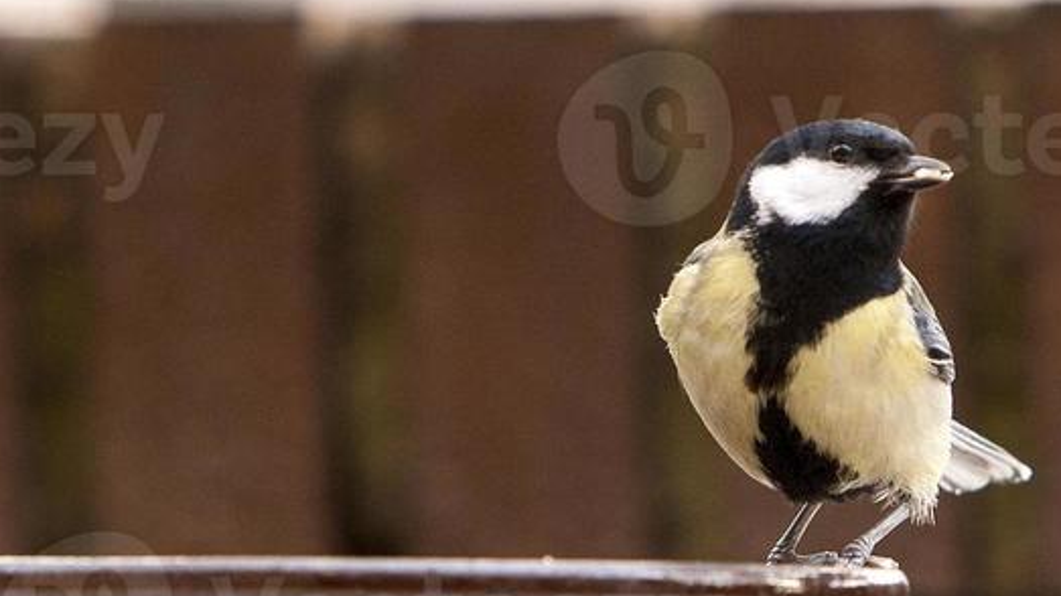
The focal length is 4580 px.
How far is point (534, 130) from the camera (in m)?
1.388
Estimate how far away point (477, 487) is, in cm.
138.2
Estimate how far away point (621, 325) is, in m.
1.385
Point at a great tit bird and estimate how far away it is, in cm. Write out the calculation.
Position in the image: (826, 335)
Opposite edges: (786, 136), (867, 558)
Size in pixels = √((867 - 786)² + (558 - 136)²) = 430 px
Actual size ≈ 11.0 cm
Distance = focal length · actual size / size in pixels = 4580 · 11.0 / 430 = 117.2 cm
